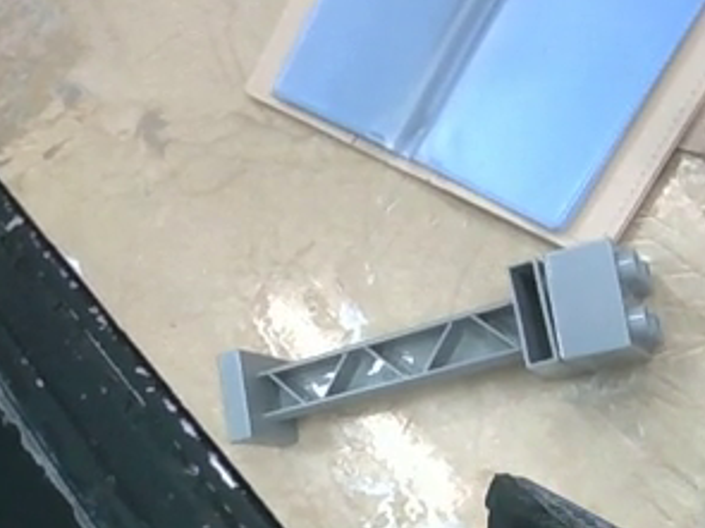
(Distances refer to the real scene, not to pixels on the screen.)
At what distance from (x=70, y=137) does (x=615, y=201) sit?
24.6 centimetres

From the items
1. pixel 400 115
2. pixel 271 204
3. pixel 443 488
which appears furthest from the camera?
pixel 271 204

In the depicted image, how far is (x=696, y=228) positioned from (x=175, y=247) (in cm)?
19.5

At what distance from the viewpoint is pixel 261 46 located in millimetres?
385

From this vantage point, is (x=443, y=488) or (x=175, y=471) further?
(x=175, y=471)

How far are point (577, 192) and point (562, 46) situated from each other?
0.158 feet

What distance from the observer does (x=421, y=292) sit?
12.97 inches

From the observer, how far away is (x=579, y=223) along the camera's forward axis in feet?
0.987

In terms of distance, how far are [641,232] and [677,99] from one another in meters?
0.040

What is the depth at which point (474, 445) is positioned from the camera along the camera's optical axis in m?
0.309

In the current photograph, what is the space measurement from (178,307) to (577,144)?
165 millimetres

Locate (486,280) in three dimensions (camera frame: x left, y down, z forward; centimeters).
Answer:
(-4.3, 0.6, 32.0)

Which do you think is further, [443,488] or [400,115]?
[400,115]

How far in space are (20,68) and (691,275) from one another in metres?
0.321

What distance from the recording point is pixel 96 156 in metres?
0.417

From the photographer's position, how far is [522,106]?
0.316m

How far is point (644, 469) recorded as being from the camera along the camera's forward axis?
28.4 cm

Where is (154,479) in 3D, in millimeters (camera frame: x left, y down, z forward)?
(79, 85, 361)

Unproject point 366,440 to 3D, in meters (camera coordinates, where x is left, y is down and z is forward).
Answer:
(-0.005, 0.062, 0.327)

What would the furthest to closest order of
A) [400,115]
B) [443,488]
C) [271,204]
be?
[271,204]
[400,115]
[443,488]

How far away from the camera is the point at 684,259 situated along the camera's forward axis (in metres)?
0.293

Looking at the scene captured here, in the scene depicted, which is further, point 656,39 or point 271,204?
point 271,204

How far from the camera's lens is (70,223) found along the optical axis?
0.416 m
